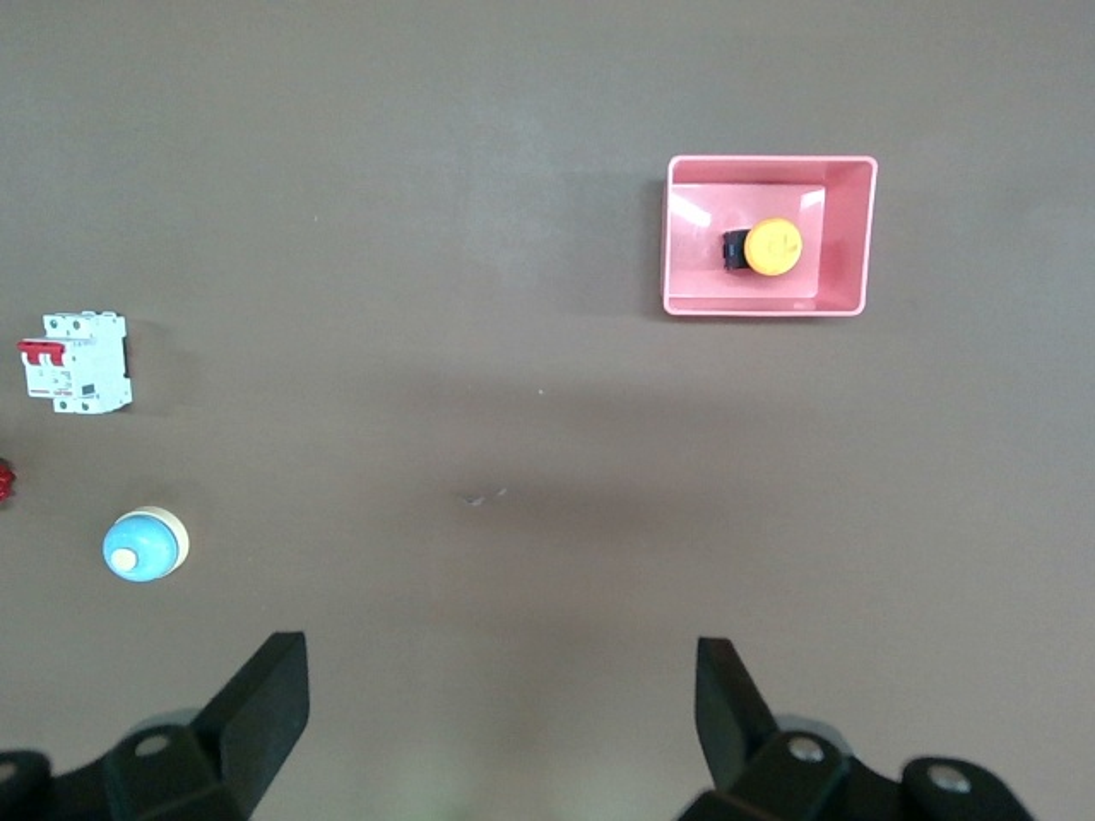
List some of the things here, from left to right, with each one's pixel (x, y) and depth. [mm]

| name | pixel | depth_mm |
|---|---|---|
| red object | [31, 348] | 486 |
| white circuit breaker | [77, 363] | 499 |
| blue and white bottle | [144, 544] | 546 |
| yellow and black button | [772, 247] | 458 |
| pink plastic tray | [830, 199] | 513 |

